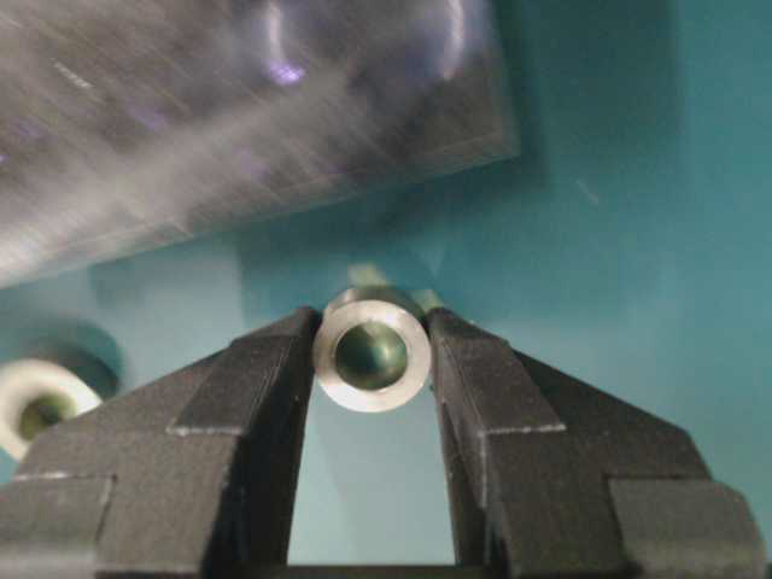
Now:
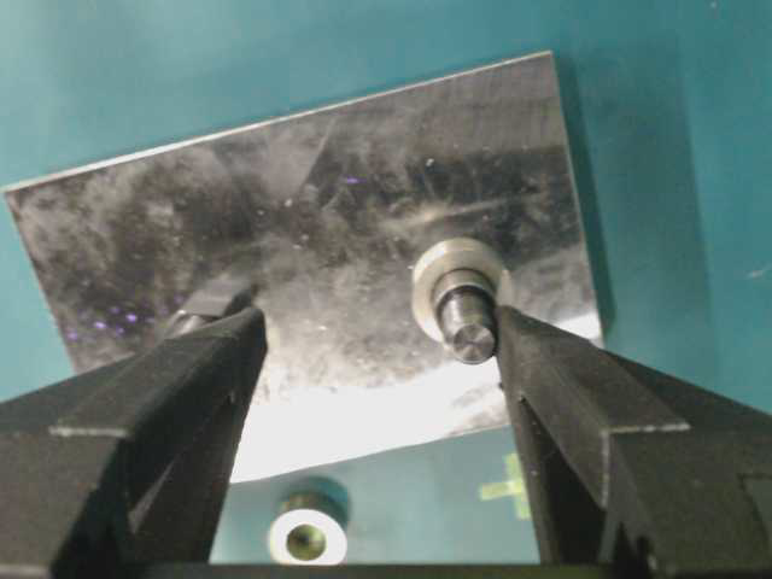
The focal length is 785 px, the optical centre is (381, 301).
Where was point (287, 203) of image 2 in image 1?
out of view
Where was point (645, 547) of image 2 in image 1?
on the gripper
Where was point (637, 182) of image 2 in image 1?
out of view
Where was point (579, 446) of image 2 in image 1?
on the gripper
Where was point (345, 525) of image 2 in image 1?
[119, 395]
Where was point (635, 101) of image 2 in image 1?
out of view
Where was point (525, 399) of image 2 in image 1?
on the gripper
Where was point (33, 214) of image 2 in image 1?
out of view
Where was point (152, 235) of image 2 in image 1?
out of view
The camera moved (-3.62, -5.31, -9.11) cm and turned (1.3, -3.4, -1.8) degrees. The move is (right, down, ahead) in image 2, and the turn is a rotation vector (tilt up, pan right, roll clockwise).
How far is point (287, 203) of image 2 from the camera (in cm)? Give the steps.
Same point in image 1: out of view, so can't triangulate
Depth ≈ 21.0 cm
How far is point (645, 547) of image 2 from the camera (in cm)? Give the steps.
Same point in image 1: it moves with the camera, so can't triangulate
Depth ≈ 8.2 cm
